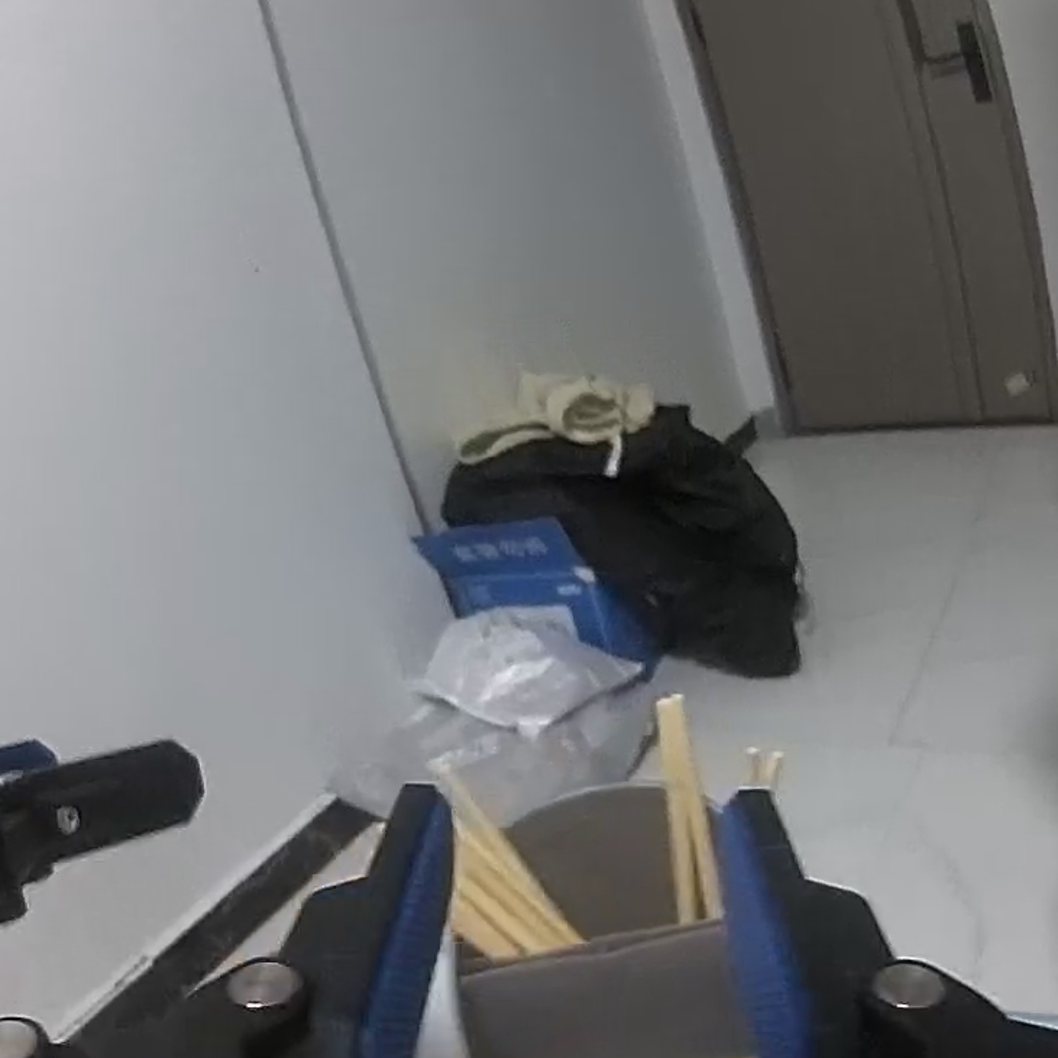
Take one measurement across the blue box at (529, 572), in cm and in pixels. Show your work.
True size ~ 35.7 cm
Endpoints: (416, 540), (623, 599)
Size in the image = sqrt((623 - 416)**2 + (599 - 540)**2) = 215 px
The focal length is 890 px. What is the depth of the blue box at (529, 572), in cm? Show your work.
Depth = focal length * true size / size in the image = 890 * 35.7 / 215 = 147.8 cm
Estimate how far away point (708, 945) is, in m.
0.264
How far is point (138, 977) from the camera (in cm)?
100.3
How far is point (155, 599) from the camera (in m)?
1.076
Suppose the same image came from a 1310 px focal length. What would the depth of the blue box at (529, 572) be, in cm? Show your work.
Depth = focal length * true size / size in the image = 1310 * 35.7 / 215 = 217.5 cm
